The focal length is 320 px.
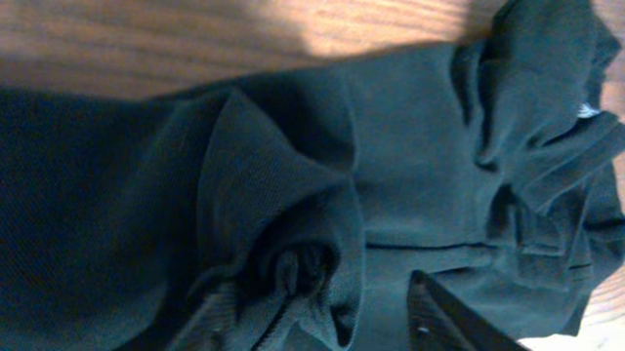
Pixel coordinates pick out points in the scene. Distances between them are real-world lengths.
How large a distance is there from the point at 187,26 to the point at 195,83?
1.00 inches

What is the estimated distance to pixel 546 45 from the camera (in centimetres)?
18.0

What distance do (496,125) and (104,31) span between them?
200 mm

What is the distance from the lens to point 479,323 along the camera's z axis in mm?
63

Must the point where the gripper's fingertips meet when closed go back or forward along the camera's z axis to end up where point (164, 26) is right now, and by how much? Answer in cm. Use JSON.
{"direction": "forward", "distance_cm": 4.3}

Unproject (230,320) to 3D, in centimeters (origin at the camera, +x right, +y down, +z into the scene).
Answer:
(-2.5, 4.2, 9.2)

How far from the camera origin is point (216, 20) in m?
0.147

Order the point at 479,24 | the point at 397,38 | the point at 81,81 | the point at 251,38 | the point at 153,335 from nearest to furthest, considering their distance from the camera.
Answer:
1. the point at 153,335
2. the point at 81,81
3. the point at 251,38
4. the point at 397,38
5. the point at 479,24

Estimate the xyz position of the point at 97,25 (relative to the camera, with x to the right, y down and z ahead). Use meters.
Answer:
(-0.090, -0.062, 0.129)

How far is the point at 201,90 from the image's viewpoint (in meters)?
0.145

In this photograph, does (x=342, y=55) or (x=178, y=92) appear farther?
(x=342, y=55)

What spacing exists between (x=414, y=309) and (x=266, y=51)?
5.17 inches

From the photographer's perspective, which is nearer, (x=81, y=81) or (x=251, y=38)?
(x=81, y=81)

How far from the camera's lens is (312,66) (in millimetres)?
167

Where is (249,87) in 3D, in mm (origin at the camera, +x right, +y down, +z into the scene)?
(-31, -41, 148)

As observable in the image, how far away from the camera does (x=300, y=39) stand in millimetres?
164

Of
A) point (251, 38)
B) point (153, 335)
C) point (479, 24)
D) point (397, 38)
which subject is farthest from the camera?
point (479, 24)

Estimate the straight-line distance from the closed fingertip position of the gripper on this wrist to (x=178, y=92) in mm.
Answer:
104

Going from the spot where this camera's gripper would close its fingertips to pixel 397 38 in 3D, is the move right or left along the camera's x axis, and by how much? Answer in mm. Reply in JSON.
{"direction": "right", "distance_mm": 50}

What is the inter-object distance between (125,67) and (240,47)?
0.167 feet

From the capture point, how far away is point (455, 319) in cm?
6.5

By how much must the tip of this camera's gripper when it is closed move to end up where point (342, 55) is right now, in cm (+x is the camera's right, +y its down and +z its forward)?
(1.6, -10.0, 7.8)

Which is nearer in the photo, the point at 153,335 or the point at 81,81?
the point at 153,335

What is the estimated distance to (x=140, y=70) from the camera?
135 mm

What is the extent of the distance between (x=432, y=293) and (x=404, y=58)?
13.7 centimetres

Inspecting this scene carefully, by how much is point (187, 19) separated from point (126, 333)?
131mm

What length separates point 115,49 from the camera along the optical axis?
0.131 metres
